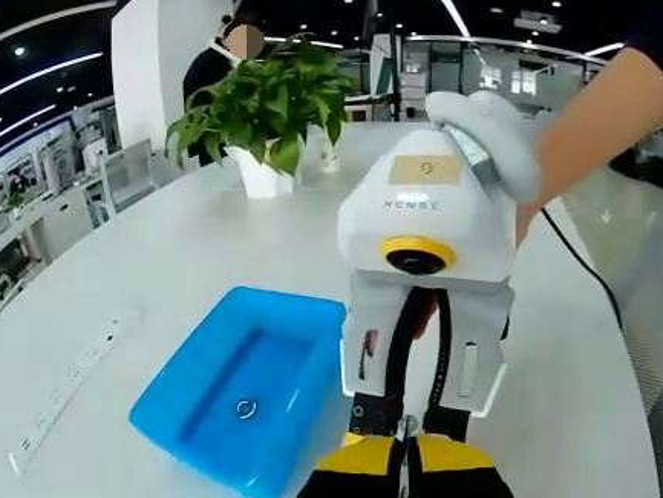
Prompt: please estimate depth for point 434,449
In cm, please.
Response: About 8.3cm

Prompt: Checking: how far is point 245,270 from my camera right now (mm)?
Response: About 434mm

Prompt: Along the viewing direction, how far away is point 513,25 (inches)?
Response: About 156.6in

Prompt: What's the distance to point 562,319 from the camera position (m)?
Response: About 0.265m

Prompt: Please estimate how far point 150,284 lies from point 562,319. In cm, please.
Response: About 54.9cm

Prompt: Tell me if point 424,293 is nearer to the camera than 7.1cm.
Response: No

